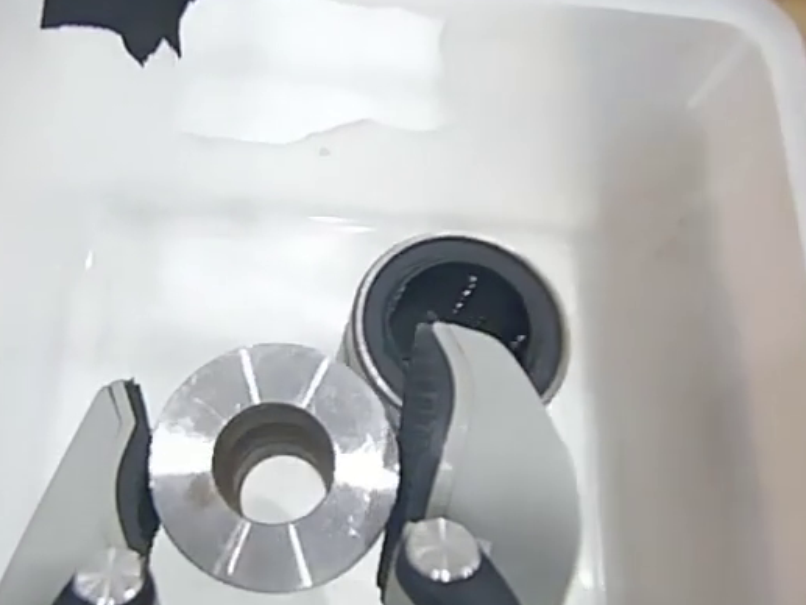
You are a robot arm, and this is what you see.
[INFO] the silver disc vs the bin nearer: the silver disc
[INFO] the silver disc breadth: 3.6 cm
